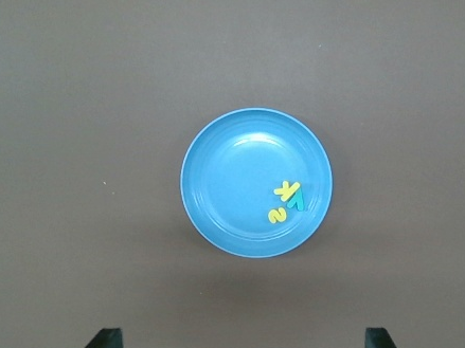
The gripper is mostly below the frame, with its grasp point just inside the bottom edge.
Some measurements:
[request] side-to-side offset of the blue plate at <243, 157> from fingertips
Answer in a sentence.
[reply] The lateral offset of the blue plate at <243, 157> from the gripper fingertips is 2.8 centimeters to the left.
[request] In the wrist cam, what up/down offset separates the end effector's pointing axis from the blue plate at <243, 157>? Answer in a sentence.
[reply] The vertical component of the blue plate at <243, 157>'s offset from the gripper axis, in the wrist image, is 6.2 centimeters up.
[request] Along the approach vector, what's the offset from the TCP to the blue plate at <243, 157>? Answer in a sentence.
[reply] The blue plate at <243, 157> lies ahead of the gripper tips, along the gripper axis, by 39.1 centimeters.
